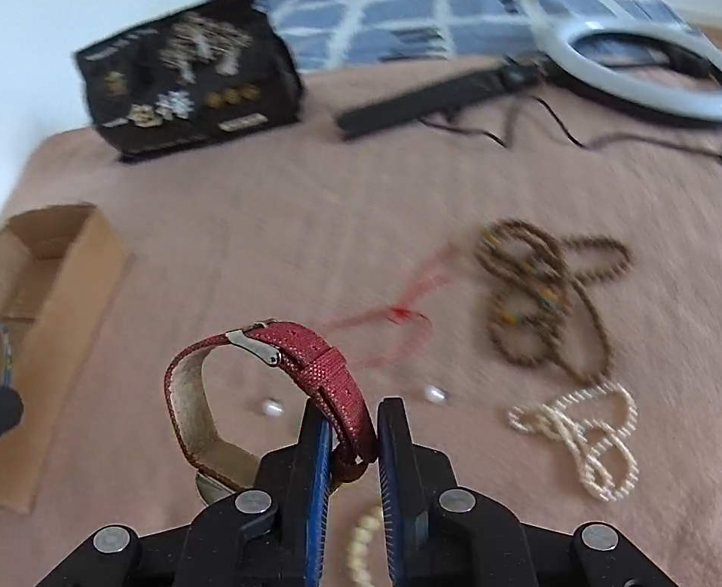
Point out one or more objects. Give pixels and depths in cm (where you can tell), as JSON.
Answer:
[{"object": "brown bead necklace", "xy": [545, 274]}, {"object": "pearl necklace", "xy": [590, 440]}, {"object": "red watch", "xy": [287, 346], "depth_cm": 11.1}, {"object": "red cord", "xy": [402, 319]}, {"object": "ring light", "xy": [650, 71]}, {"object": "cream bead bracelet", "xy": [359, 558]}]

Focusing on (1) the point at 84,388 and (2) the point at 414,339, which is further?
(1) the point at 84,388

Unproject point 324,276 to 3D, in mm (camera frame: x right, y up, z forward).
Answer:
(-25, 11, 319)

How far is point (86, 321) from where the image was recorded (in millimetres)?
322

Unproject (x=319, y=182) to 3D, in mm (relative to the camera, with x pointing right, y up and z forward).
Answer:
(-35, 93, 383)

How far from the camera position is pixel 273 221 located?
0.365 meters

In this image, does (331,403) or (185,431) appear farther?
(185,431)

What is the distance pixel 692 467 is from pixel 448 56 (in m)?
0.497

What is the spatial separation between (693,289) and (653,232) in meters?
0.054

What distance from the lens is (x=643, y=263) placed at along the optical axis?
0.267m

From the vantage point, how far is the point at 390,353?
271 mm

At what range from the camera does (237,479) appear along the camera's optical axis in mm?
133

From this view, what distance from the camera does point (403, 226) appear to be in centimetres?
33.1

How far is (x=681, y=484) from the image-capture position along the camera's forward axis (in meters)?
0.183

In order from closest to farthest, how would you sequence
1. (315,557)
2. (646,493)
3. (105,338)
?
1. (315,557)
2. (646,493)
3. (105,338)

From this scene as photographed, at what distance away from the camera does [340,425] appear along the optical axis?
108 millimetres

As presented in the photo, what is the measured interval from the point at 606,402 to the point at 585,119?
0.270 m

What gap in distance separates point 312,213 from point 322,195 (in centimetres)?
2.1
